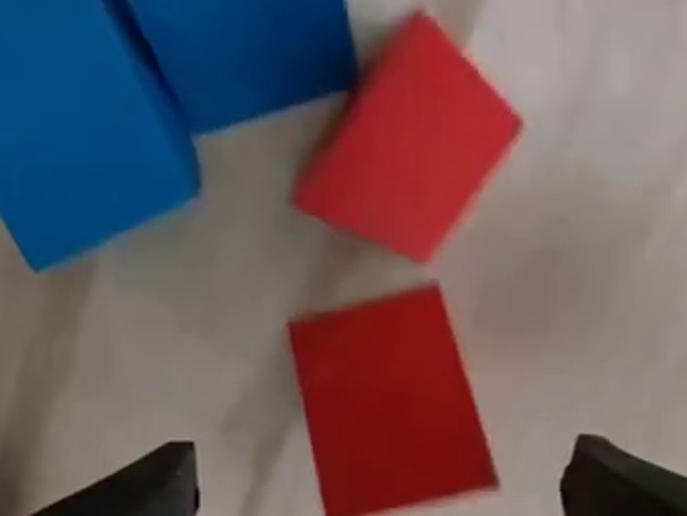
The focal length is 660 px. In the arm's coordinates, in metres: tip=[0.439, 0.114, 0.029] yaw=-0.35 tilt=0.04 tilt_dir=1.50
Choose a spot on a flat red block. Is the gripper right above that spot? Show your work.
Flat red block: pixel (391, 402)
Going straight down, the gripper lands at: (374, 445)
Error right in the image ~ 0.003 m
Error up in the image ~ 0.005 m
Image right, in the arm's axes = (cos(yaw), sin(yaw)) = (cos(-0.35), sin(-0.35)) = (0.939, -0.343)
Image up, in the arm's axes = (-sin(yaw), cos(yaw)) = (0.343, 0.939)
Move = error right * image right + error up * image up = 0.003 * (0.939, -0.343) + 0.005 * (0.343, 0.939) = (0.005, 0.004) m
New position = tip + move = (0.439, 0.114) + (0.005, 0.004) = (0.444, 0.118) m
Distance to move = sqrt(0.005**2 + 0.004**2) = 0.006 m
Lined up (within 0.02 m)? 0.006 < 0.02, so yes
